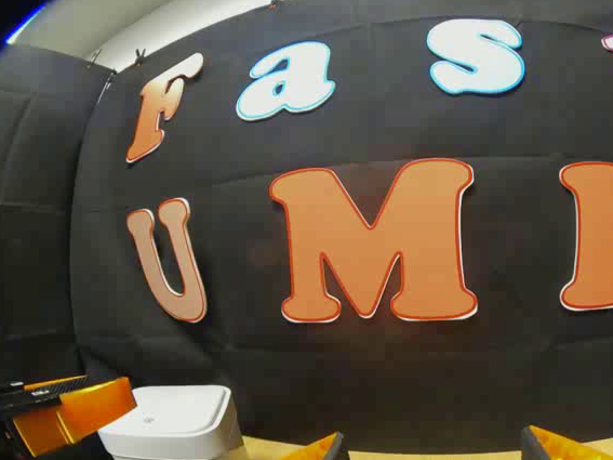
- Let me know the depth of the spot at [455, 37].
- 60.2 centimeters
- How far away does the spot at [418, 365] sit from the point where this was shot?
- 58.5 centimeters
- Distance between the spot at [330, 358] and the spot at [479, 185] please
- 47.0 centimeters
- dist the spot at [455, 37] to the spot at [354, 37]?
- 22.1 centimeters
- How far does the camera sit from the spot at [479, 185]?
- 55.5 centimeters
